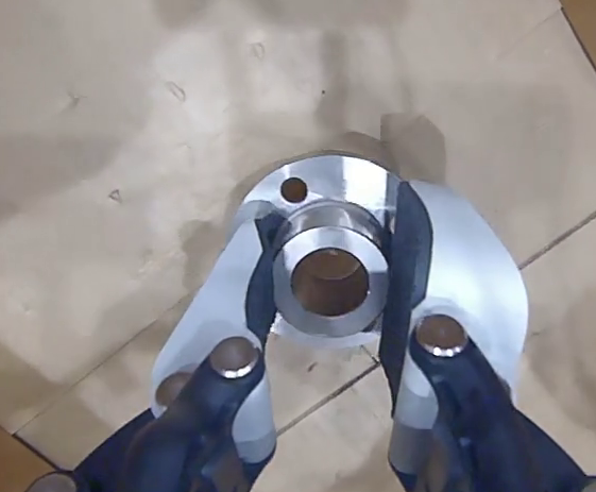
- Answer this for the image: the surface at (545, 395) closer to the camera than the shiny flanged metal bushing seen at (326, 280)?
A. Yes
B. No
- B. No
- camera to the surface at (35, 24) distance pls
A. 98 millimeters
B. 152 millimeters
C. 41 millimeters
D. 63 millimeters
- B. 152 millimeters
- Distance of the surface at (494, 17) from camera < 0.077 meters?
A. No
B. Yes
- A. No
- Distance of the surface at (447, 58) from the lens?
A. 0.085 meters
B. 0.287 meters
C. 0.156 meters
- C. 0.156 meters
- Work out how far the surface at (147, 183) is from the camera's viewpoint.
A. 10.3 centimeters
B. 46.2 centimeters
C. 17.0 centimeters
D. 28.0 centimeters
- C. 17.0 centimeters
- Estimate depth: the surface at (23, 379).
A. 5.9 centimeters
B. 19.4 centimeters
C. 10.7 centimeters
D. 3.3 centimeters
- B. 19.4 centimeters
